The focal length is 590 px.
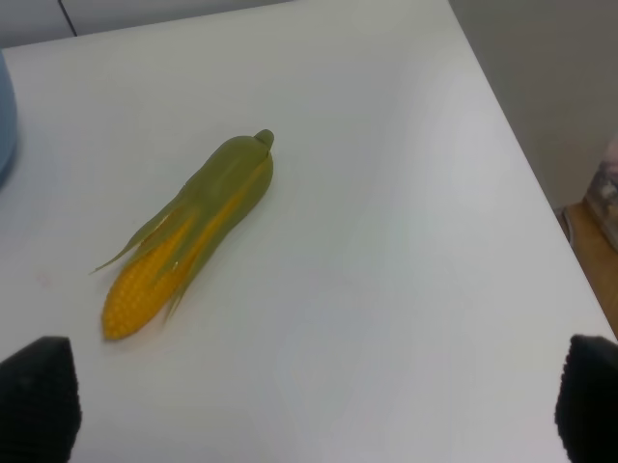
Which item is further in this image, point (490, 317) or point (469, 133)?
point (469, 133)

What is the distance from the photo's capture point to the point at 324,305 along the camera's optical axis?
0.408 meters

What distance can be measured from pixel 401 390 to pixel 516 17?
2.135 feet

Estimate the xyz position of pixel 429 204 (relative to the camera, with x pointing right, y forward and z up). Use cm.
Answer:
(9.1, 45.5, 2.1)

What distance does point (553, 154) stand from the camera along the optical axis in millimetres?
1129

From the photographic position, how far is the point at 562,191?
1.249m

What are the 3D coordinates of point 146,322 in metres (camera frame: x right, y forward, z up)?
(-0.113, 0.406, -0.062)

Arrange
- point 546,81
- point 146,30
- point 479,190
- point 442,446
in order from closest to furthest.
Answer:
point 442,446, point 479,190, point 146,30, point 546,81

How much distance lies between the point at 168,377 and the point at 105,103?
295mm

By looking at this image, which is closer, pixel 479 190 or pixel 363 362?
pixel 363 362

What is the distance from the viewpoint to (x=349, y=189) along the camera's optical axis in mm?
471

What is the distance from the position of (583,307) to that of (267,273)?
21.5 cm

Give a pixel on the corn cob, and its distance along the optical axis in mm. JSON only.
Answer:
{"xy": [188, 234], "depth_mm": 406}

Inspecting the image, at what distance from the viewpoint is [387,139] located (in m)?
0.502

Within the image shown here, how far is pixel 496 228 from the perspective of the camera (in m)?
0.437

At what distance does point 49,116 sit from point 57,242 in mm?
155

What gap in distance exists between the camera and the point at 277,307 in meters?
0.409

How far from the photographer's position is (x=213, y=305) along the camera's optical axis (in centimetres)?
41.4
